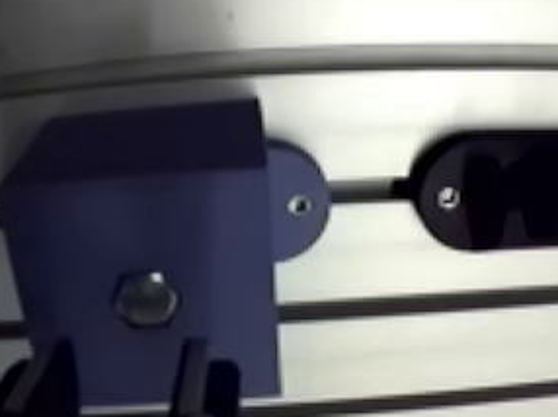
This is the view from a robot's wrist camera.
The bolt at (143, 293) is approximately 0.018 m in width.
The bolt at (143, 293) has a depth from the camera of 0.208 m.
